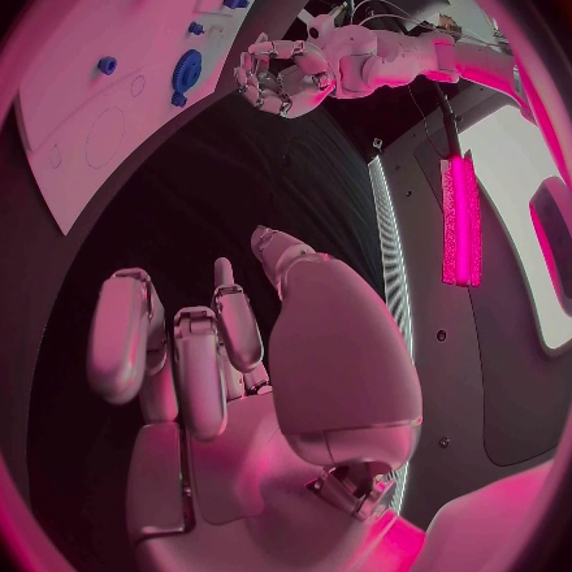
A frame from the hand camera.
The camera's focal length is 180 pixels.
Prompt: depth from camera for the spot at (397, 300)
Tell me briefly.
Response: 162 cm or so.

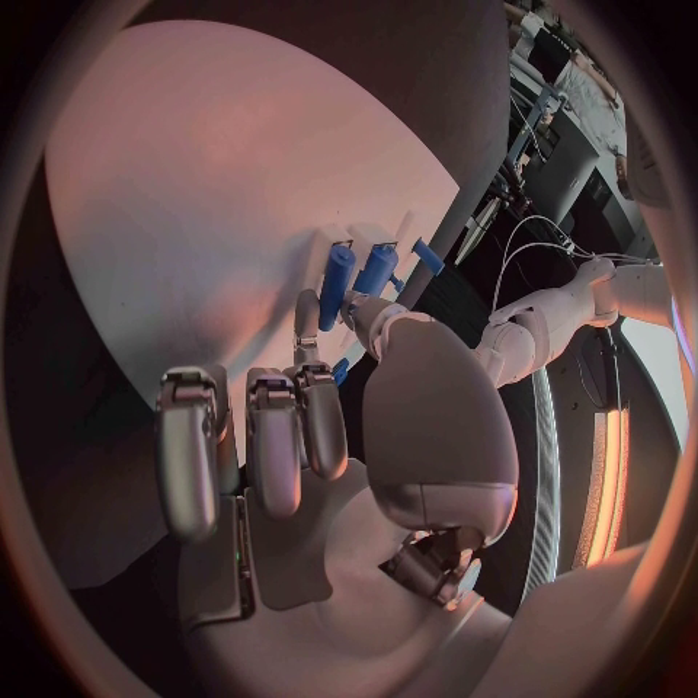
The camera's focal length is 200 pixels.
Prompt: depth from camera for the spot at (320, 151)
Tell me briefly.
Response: 7 cm or so.

